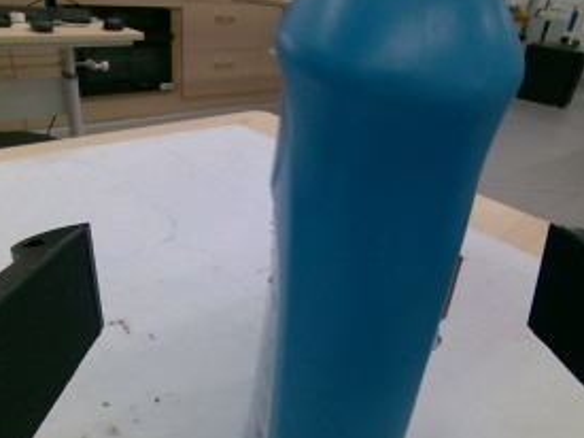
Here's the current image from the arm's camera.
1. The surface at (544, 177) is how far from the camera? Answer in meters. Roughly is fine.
approx. 2.1 m
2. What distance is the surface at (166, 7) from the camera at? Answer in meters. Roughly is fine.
approx. 2.1 m
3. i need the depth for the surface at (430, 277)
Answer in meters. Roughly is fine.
approx. 0.1 m
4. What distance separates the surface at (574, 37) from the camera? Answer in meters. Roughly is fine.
approx. 3.3 m
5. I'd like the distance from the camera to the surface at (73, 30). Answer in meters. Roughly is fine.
approx. 1.2 m
